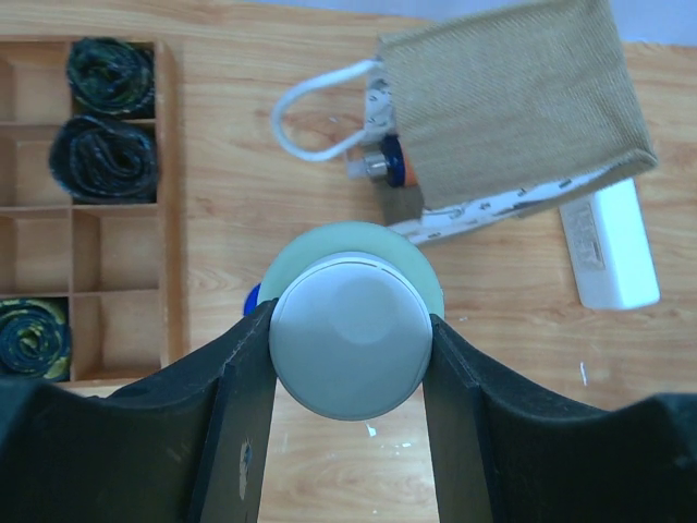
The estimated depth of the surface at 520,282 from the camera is forty-nine centimetres.
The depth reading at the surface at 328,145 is forty-eight centimetres.
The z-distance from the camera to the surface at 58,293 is forty centimetres.
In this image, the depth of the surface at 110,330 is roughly forty-five centimetres.
